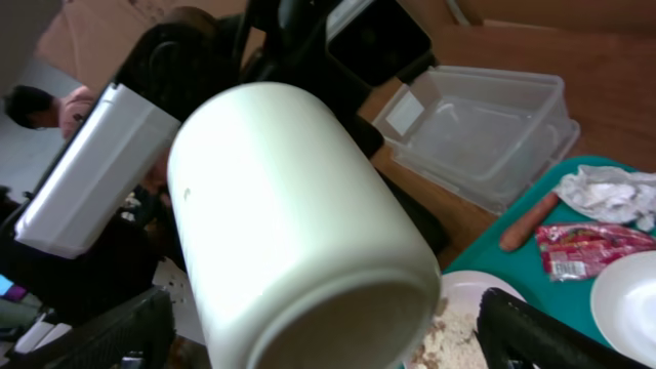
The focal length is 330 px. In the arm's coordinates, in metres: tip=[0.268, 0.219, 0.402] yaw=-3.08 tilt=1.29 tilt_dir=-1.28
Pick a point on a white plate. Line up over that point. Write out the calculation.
White plate: pixel (622, 300)
Spot straight below the gripper: (324, 304)
Offset right in the image ≈ 0.092 m
Offset up in the image ≈ 0.111 m
Image right, in the arm's axes = (cos(yaw), sin(yaw)) = (cos(-3.08), sin(-3.08)) = (-0.998, -0.062)
Image up, in the arm's axes = (-sin(yaw), cos(yaw)) = (0.062, -0.998)
Move = offset right × image right + offset up × image up = 0.092 × (-0.998, -0.062) + 0.111 × (0.062, -0.998) = (-0.085, -0.116) m
New position = tip + move = (0.268, 0.219) + (-0.085, -0.116) = (0.183, 0.103) m
Distance to move = √((-0.085)² + (-0.116)²) = 0.144 m
Lined up already (within 0.02 m)? 0.144 ≥ 0.02, so no
